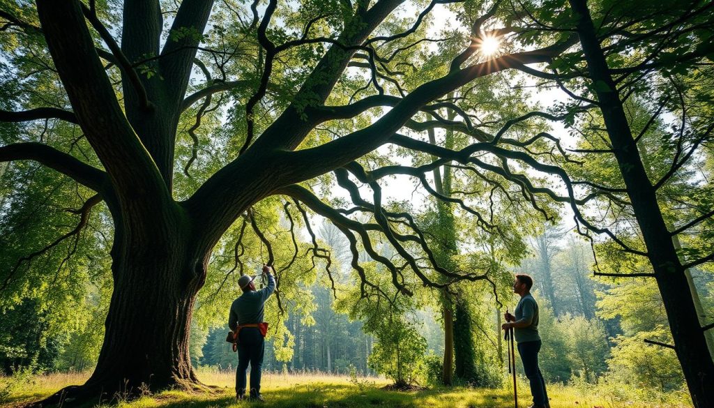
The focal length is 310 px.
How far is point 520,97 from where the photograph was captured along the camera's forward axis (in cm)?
738

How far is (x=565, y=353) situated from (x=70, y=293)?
109ft

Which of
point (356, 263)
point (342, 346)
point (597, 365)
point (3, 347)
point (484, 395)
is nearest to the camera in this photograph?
point (484, 395)

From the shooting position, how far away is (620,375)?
1711cm

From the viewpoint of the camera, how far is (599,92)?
5.95 feet

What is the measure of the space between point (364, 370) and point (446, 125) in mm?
36011

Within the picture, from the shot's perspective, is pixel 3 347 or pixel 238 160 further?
pixel 3 347

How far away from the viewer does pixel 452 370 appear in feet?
34.0

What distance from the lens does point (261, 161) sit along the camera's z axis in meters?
4.79

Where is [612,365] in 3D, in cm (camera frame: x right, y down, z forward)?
(1388, 879, 1706)

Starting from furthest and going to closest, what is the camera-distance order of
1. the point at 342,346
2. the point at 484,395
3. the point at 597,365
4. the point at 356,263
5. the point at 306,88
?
the point at 342,346 → the point at 597,365 → the point at 356,263 → the point at 484,395 → the point at 306,88

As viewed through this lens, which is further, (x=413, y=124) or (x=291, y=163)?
(x=413, y=124)

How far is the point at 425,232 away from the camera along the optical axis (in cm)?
803

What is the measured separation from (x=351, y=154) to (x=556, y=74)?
9.49 feet

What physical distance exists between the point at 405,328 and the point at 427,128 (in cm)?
537

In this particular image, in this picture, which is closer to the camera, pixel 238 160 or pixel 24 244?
pixel 238 160

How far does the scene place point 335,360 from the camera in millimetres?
36531

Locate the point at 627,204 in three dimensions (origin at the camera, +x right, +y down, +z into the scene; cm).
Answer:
(525, 1, 610)

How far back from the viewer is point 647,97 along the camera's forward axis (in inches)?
136

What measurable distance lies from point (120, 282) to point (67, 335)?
1659cm

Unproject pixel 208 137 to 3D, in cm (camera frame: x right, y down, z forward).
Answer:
(-437, -194, 922)

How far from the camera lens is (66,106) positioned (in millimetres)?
7555

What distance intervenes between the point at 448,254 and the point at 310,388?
4.40m
